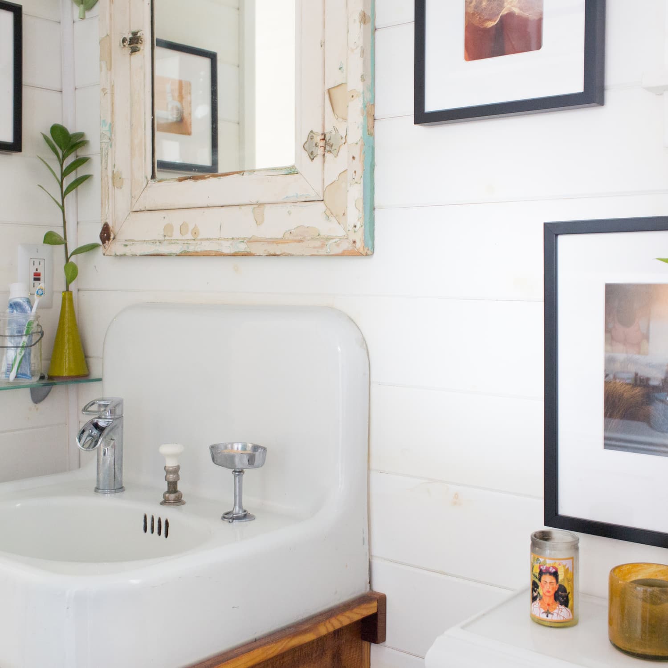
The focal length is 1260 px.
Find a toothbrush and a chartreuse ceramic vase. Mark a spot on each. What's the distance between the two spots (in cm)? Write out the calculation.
Toothbrush: pixel (26, 333), depth ~ 219.7 cm
Chartreuse ceramic vase: pixel (67, 344), depth ~ 226.7 cm
Difference across the image ~ 6.1 cm
Depth difference = 226.7 - 219.7 = 7.0 cm
Straight-line distance = sqrt(difference across the image**2 + depth difference**2) = sqrt(6.1**2 + 7.0**2) = 9.3 cm
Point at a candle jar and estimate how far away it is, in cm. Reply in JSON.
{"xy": [554, 578], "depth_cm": 160.6}
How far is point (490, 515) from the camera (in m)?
1.80
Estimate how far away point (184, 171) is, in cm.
210.6
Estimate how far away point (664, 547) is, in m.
1.64
